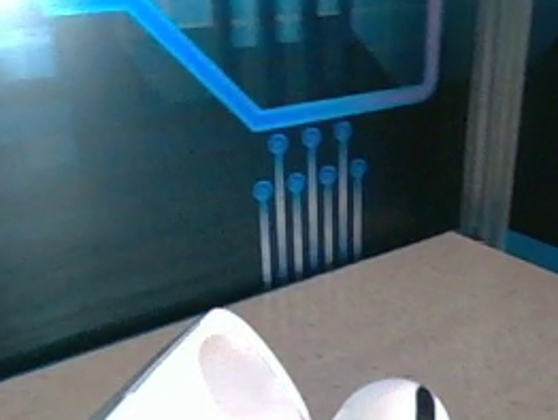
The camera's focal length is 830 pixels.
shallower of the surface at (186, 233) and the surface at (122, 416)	The surface at (122, 416)
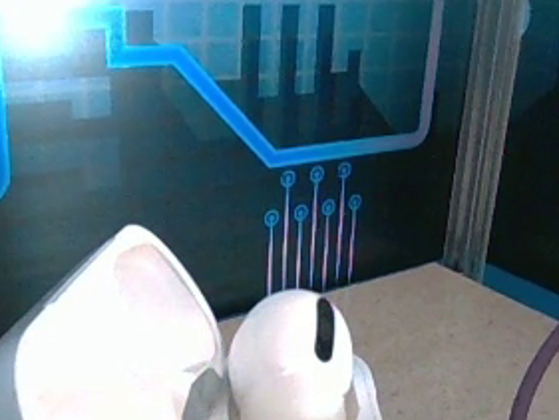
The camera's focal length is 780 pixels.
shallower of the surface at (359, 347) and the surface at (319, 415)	The surface at (319, 415)
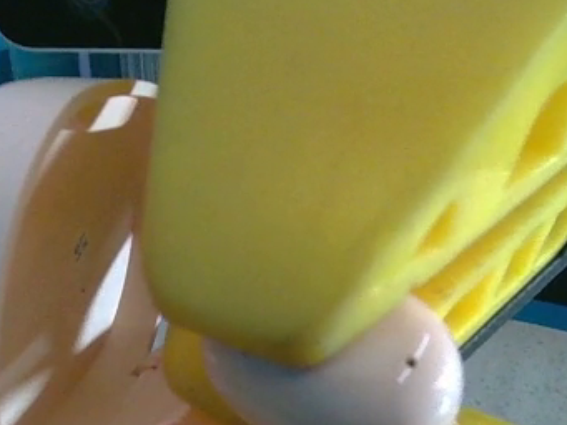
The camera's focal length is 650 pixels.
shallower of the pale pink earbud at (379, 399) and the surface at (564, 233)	The pale pink earbud at (379, 399)
